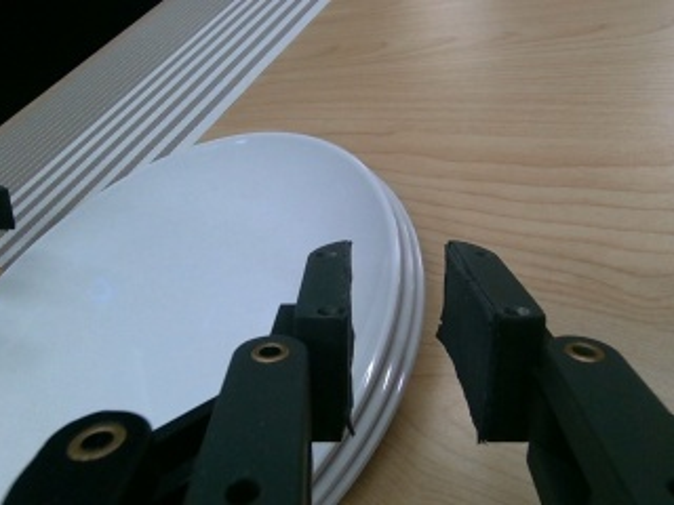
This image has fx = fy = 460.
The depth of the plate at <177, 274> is 20.8 cm.
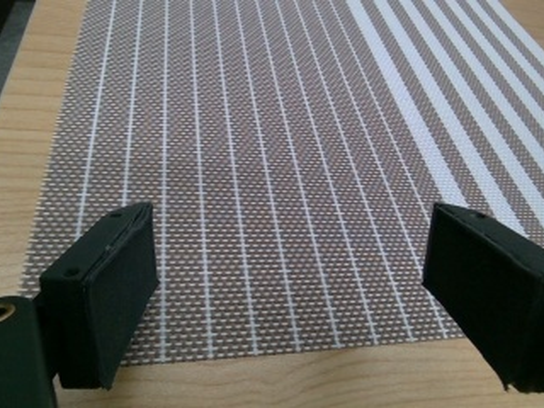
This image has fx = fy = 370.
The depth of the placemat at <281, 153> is 14.9 cm.
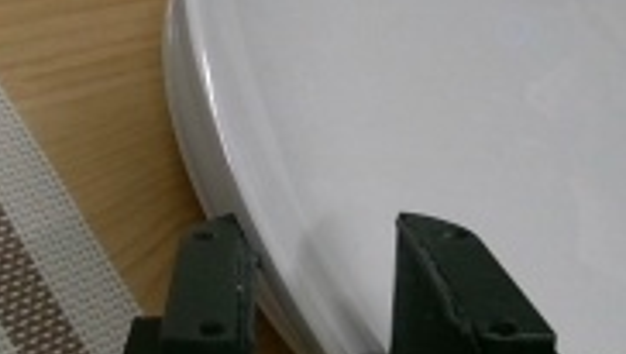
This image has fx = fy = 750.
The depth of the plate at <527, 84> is 21.4 cm.
